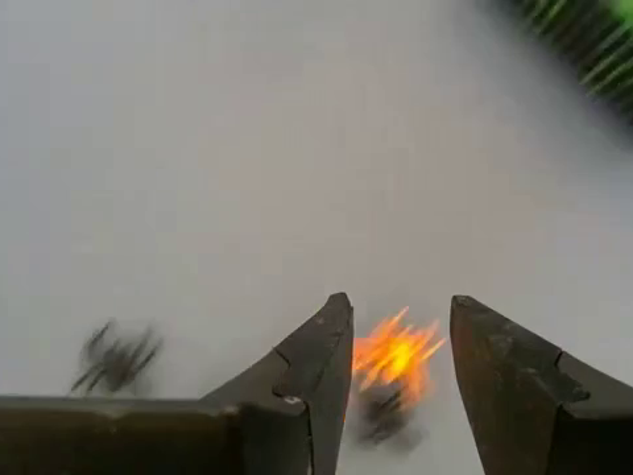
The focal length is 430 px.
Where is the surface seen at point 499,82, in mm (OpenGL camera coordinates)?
(94, 80, -212)

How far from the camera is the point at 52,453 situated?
39mm

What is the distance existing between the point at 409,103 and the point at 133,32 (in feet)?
0.426

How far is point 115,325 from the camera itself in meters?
0.172

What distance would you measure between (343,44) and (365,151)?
0.056m

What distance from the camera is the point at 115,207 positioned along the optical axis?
18.2 centimetres

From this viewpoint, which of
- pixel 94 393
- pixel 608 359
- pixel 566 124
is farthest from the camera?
pixel 566 124

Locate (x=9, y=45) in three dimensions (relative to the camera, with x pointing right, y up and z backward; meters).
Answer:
(-0.130, 0.081, -0.191)

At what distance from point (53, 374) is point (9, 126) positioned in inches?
4.02

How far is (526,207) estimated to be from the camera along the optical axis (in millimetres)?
200

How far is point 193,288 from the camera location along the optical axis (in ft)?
0.584

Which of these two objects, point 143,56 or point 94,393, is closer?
point 94,393

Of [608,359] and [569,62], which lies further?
[569,62]

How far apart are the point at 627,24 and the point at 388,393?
0.634 ft

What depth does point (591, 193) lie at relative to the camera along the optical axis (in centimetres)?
20.5

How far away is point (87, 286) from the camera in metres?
0.175

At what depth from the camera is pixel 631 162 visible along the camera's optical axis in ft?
0.693
